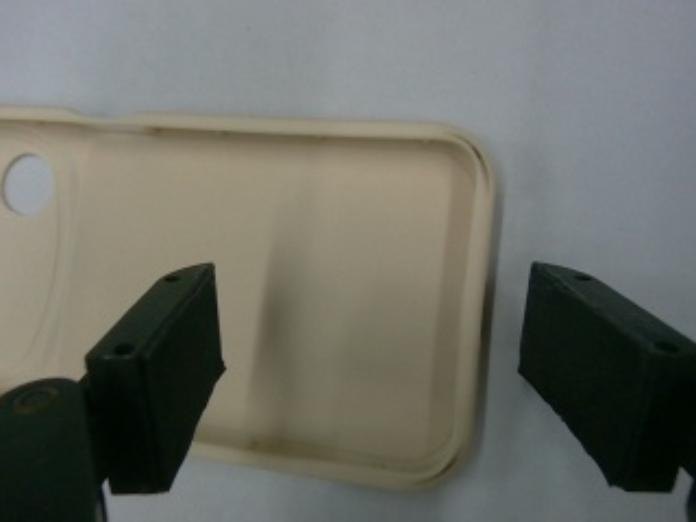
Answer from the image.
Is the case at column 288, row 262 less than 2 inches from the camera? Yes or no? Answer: no
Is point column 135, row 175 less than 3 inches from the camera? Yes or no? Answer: no
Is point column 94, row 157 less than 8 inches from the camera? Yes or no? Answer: yes
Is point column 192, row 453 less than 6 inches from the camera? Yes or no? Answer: yes
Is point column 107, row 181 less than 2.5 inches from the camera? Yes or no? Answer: no
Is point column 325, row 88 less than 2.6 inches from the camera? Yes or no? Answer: no
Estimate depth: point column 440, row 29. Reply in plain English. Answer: Point column 440, row 29 sits about 4.6 inches away.
